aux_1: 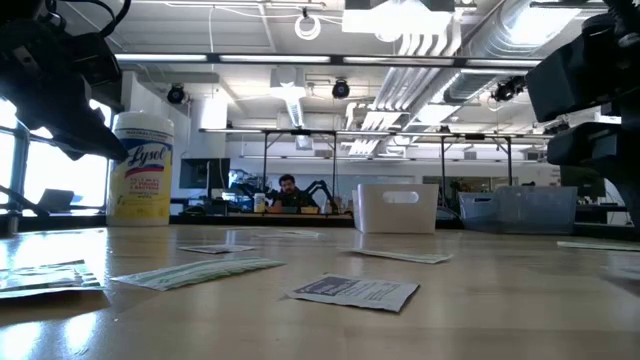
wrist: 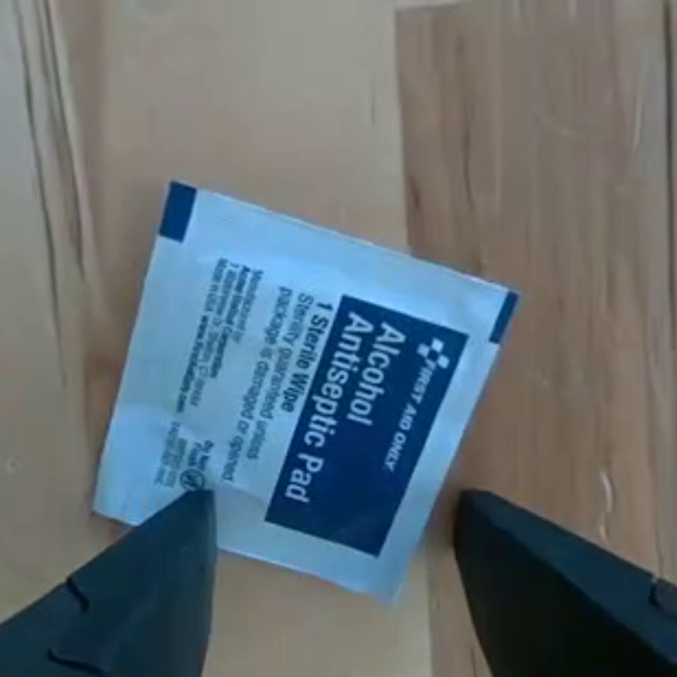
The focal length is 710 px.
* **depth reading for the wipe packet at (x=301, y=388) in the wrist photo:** 9.3 centimeters
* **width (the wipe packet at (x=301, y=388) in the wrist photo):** 4.5 centimeters
